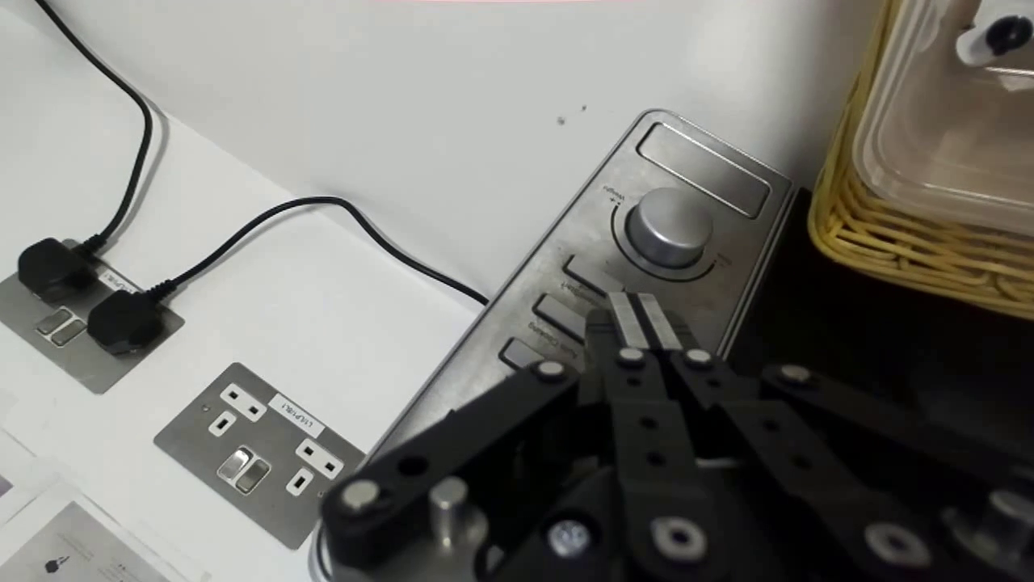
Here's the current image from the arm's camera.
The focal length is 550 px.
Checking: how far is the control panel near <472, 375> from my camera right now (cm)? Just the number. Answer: 17.6
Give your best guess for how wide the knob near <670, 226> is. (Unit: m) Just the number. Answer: 0.031
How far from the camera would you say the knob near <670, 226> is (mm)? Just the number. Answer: 212
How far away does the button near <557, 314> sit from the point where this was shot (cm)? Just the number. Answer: 19.4
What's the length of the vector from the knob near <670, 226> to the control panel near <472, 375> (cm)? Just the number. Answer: 9.7
